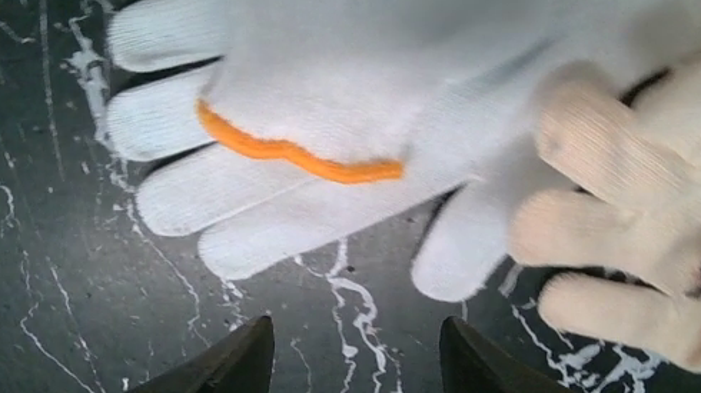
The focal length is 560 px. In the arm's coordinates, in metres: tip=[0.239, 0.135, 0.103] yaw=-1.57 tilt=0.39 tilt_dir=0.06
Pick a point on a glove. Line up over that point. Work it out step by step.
Glove: pixel (700, 177)
Where the gripper would land: (365, 207)
Gap right in the image ≈ 0.127 m
Gap up in the image ≈ 0.016 m
Image right, in the arm's axes = (cos(yaw), sin(yaw)) = (cos(-1.57), sin(-1.57)) = (0.001, -1.000)
Image up, in the arm's axes = (-sin(yaw), cos(yaw)) = (1.000, 0.001)
Move = gap right · image right + gap up · image up = 0.127 · (0.001, -1.000) + 0.016 · (1.000, 0.001) = (0.016, -0.127) m
Goal = tip + move = (0.239, 0.135) + (0.016, -0.127) = (0.255, 0.008) m
Length of the move = √(0.016² + (-0.127)²) = 0.128 m
Lined up before the move (within 0.02 m)? 0.128 ≥ 0.02, so no
